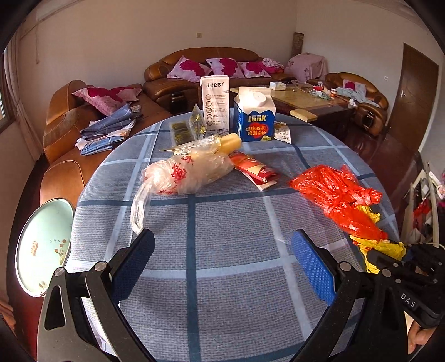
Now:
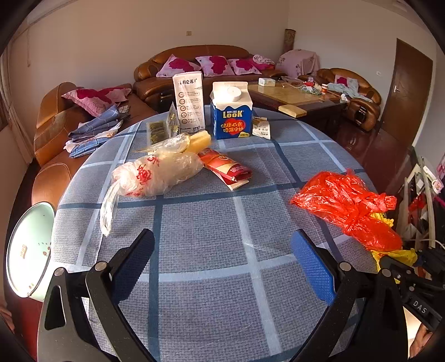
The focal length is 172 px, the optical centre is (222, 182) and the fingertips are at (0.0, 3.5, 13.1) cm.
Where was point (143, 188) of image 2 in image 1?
[177, 187]
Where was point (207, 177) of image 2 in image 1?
[236, 177]
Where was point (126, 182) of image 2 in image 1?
[159, 180]
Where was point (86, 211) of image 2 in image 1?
[112, 208]
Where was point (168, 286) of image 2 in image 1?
[206, 282]
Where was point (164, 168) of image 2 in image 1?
[198, 168]
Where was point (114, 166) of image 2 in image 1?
[140, 164]
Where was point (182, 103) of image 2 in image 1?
[209, 105]
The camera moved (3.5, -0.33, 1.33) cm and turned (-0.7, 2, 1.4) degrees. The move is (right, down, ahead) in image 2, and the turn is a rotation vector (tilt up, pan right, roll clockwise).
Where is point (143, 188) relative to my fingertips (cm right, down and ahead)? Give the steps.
Same point in image 1: (177, 187)
Lens distortion: too large to triangulate
Depth by eye ≈ 20.5 cm
Right of the camera ≈ -10.2 cm
Down from the camera ≈ 0.8 cm
Offset = (right, down, depth) - fingertips = (-10.2, 0.8, 20.5) - (0.0, 3.5, 13.1) = (-10.2, -2.7, 7.4) cm
Between the fingers? no
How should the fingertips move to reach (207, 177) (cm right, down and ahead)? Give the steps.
Same point in image 1: (236, 177)
Lens distortion: small
With the camera's turn undone = (236, 177) rotated by (0.7, -2, -1.4) degrees = (230, 175)
Parallax in x = 230 - 207 = 23 px
Pixels from centre = 230 - 222 = 8 px
Depth = (focal length × move right - pixels from centre × move ahead) / parallax = (172 × 3.5 - 8 × 1.33) / 23 = (602 - 10.64) / 23 = 591.36 / 23 = 25.7 cm
Right of the camera = (x - centre x) × depth / focal length = (207 - 222) × 25.7 / 172 = -2.2 cm
Down from the camera = (y - centre y) × depth / focal length = (177 - 182) × 25.7 / 172 = -0.7 cm
Offset = (right, down, depth) - fingertips = (-2.2, -0.7, 25.7) - (0.0, 3.5, 13.1) = (-2.2, -4.2, 12.6) cm
Between the fingers? no
